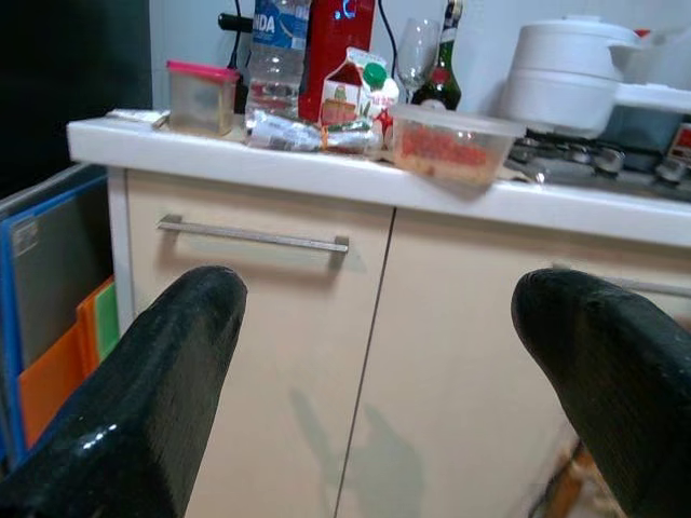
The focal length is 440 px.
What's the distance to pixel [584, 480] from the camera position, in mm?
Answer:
I'd say 556 millimetres.
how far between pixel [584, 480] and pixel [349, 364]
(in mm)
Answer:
It's about 339 millimetres.
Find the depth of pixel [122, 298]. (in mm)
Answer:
508 millimetres, roughly.
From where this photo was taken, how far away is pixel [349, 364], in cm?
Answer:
Its depth is about 53.8 centimetres.
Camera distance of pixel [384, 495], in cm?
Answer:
62.9 centimetres or so.
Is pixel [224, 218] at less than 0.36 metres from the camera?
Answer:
no
